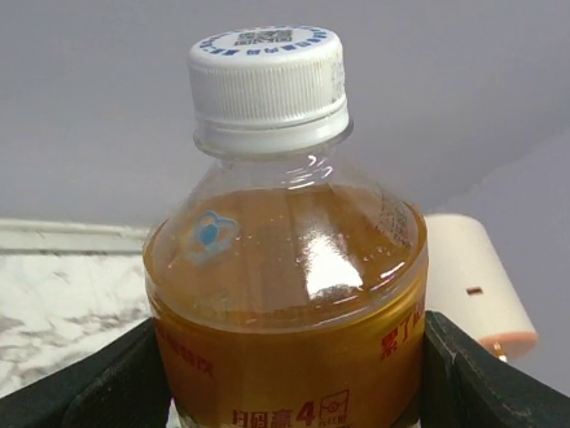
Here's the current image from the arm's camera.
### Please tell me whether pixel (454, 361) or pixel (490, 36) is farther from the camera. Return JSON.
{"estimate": "pixel (490, 36)"}

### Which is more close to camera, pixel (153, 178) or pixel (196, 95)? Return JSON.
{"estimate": "pixel (196, 95)"}

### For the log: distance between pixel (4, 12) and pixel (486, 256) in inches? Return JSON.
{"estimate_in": 21.9}

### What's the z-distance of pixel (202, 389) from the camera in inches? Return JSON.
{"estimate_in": 4.7}

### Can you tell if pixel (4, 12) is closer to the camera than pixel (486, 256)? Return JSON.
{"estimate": true}

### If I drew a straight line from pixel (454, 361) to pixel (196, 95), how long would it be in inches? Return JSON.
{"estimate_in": 2.8}

